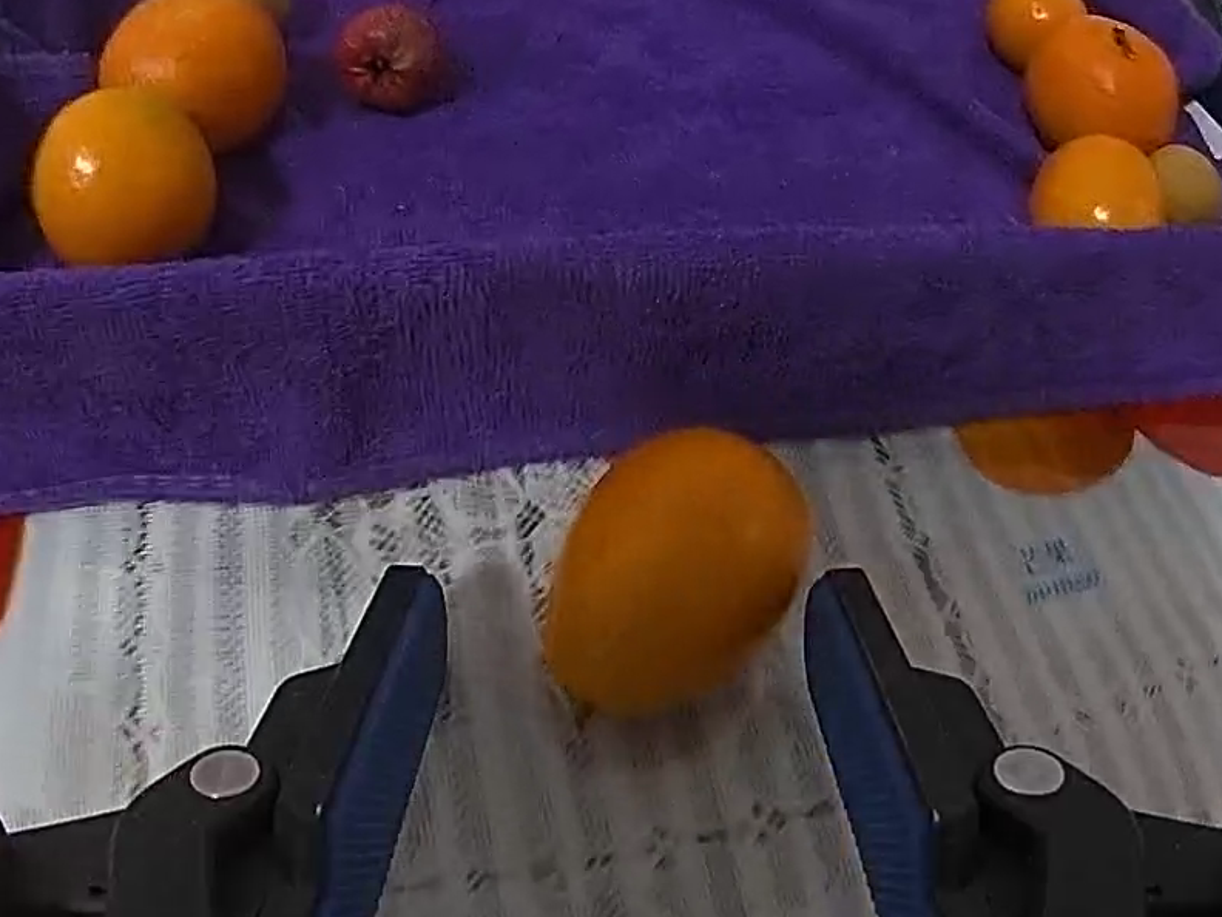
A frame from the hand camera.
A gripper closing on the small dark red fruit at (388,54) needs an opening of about 22 millimetres.
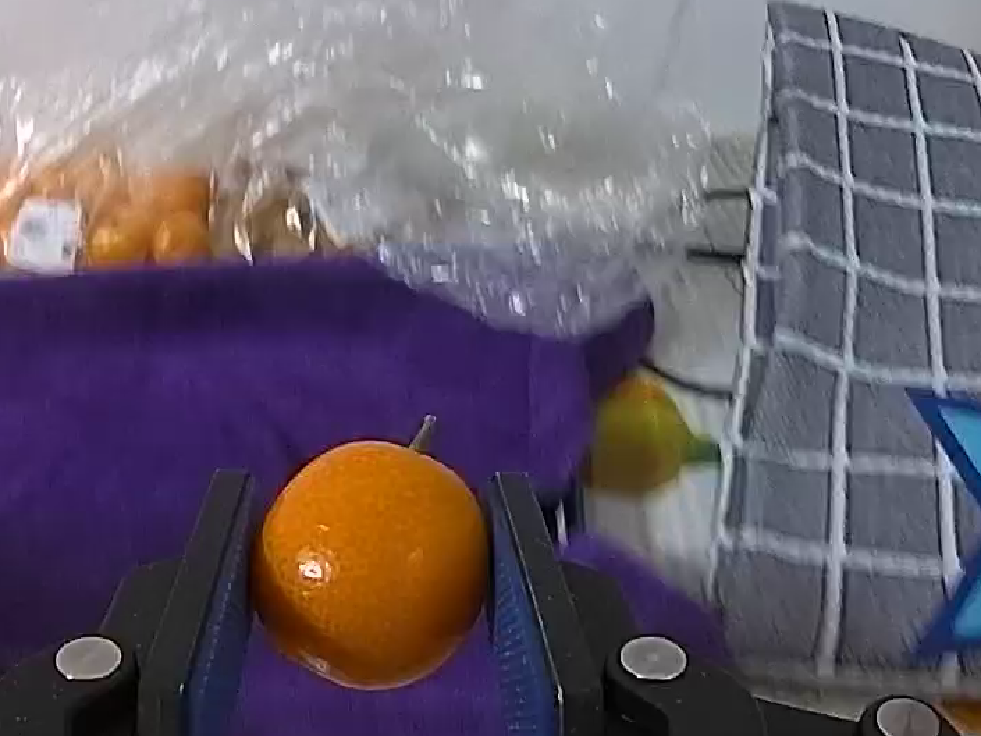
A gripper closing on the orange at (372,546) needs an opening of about 30 millimetres.
